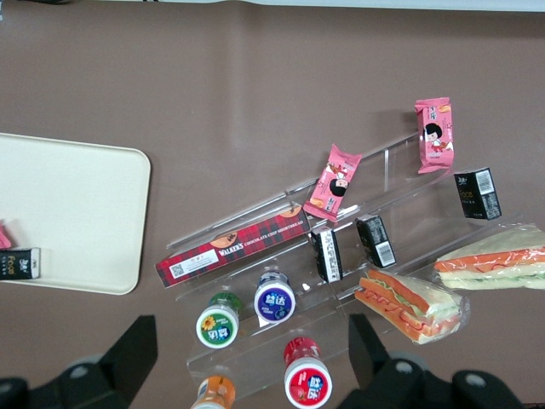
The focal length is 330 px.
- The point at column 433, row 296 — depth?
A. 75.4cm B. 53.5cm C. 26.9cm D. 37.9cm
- D
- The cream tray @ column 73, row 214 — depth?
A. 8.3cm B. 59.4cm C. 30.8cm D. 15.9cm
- B
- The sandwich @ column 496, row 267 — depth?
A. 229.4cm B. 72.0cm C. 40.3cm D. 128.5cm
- C
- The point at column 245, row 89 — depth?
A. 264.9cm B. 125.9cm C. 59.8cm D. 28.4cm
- C
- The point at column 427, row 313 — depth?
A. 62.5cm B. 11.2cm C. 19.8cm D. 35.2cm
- D
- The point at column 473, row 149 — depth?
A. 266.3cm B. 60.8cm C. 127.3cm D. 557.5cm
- B
